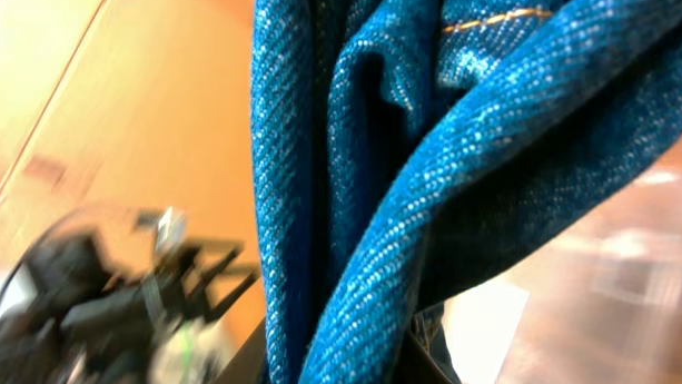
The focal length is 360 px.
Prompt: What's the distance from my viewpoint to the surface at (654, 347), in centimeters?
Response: 36.1 centimeters, roughly.

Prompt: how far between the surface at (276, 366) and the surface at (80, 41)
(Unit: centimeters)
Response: Estimated: 98.6 centimeters.

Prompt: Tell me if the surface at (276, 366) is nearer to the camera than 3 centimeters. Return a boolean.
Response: false

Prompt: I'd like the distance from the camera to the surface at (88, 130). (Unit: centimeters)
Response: Looks like 81.3 centimeters.

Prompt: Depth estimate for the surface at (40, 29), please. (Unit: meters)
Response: Maybe 0.753 meters.

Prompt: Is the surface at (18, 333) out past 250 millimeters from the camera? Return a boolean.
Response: true

